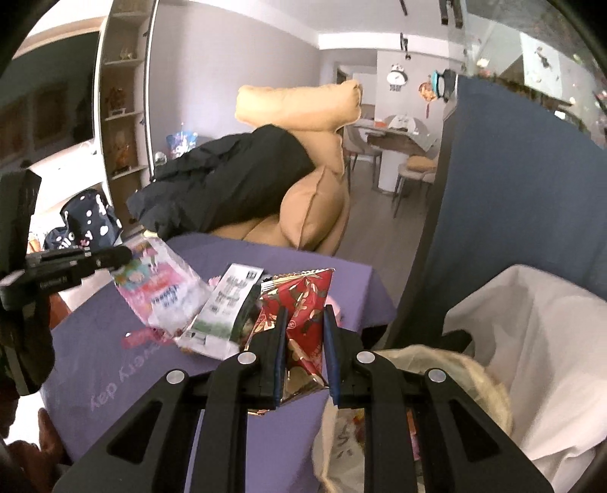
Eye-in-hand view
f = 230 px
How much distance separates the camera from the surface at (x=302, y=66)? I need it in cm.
302.8cm.
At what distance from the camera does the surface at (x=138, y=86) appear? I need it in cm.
116.2cm.
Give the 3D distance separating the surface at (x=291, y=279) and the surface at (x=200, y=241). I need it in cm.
50.5cm.
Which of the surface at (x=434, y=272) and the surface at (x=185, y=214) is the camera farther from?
The surface at (x=185, y=214).
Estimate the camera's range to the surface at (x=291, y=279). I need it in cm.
13.8cm.
